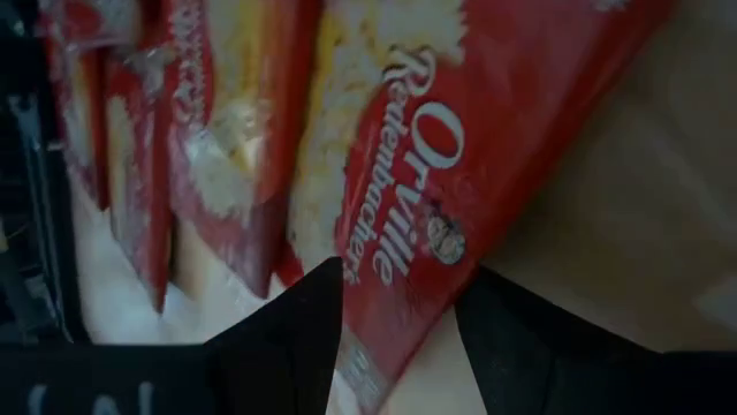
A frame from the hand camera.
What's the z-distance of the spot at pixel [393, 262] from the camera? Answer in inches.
Approximately 4.2 inches.
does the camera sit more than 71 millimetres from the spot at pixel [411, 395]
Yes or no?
yes
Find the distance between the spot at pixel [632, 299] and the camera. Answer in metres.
About 0.086 metres.
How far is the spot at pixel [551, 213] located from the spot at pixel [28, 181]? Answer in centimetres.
Roughly 56.6 centimetres in a straight line.
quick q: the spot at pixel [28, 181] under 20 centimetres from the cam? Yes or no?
no
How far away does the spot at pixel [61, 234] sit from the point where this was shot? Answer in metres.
0.445 metres from the camera.
